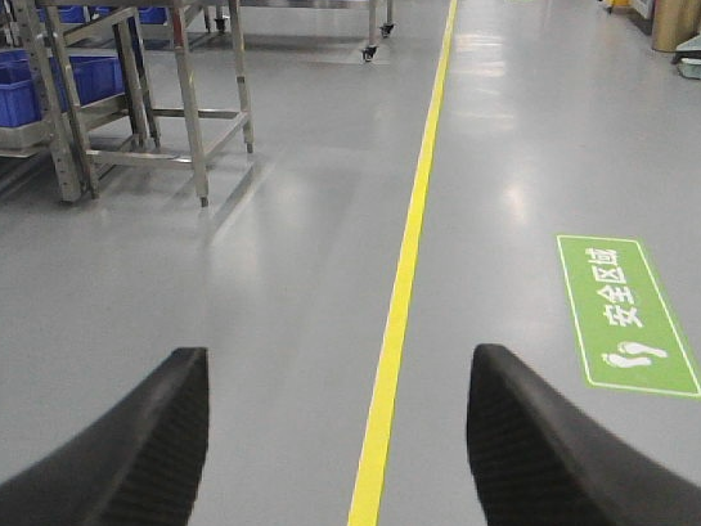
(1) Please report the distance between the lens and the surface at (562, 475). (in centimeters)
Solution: That's 8 cm.
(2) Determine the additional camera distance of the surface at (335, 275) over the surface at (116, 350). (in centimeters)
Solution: The gap is 31 cm.
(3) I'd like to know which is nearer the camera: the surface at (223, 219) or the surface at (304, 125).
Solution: The surface at (223, 219) is nearer.
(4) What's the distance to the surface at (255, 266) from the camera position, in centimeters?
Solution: I'd say 211 cm.
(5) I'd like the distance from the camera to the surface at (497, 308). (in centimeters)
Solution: I'd estimate 191 cm.
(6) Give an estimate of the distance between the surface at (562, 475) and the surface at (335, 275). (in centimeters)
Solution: approx 198 cm
